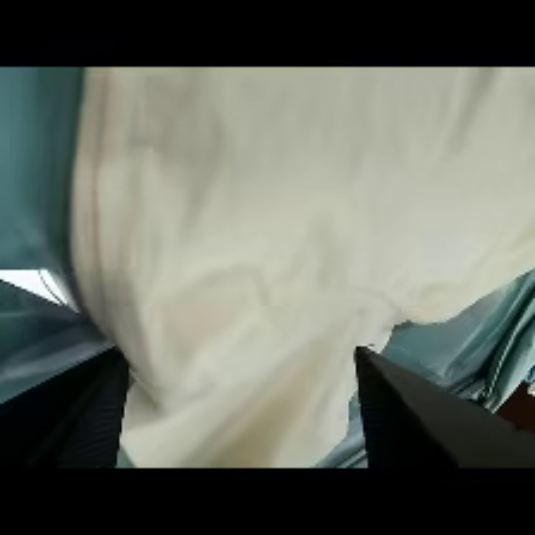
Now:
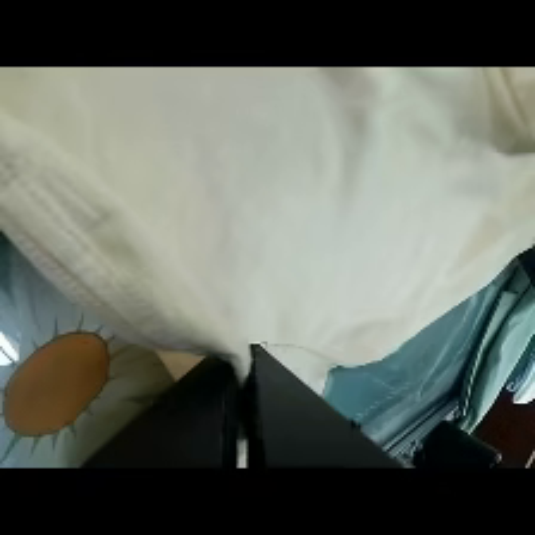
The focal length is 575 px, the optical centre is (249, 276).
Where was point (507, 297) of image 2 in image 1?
out of view
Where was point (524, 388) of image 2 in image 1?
out of view
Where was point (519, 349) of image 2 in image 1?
out of view
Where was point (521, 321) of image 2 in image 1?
out of view
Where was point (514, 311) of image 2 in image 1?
out of view
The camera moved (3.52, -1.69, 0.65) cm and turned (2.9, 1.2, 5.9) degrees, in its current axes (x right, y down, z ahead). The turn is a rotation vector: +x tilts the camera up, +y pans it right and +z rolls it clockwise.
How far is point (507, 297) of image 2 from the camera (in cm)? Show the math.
Same point in image 1: out of view, so can't triangulate
Depth by eye: about 68.7 cm
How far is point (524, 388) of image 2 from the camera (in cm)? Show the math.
Same point in image 1: out of view, so can't triangulate
Depth by eye: about 106.8 cm
